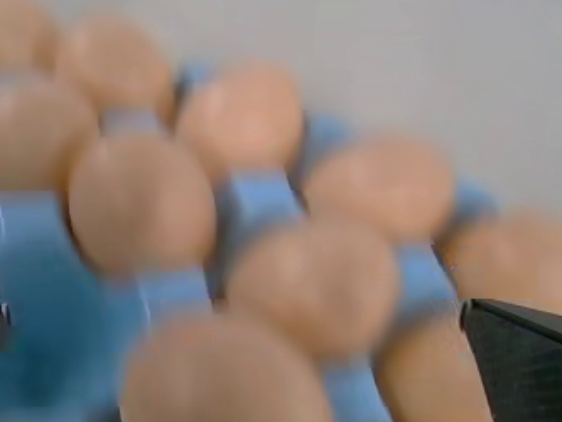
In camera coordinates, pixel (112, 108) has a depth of 9.0in.
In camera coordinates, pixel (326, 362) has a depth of 6.7in.
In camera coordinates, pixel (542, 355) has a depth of 3.3in.
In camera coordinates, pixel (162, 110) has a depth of 9.6in.
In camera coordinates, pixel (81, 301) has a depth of 7.0in.
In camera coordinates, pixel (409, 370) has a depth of 6.7in.
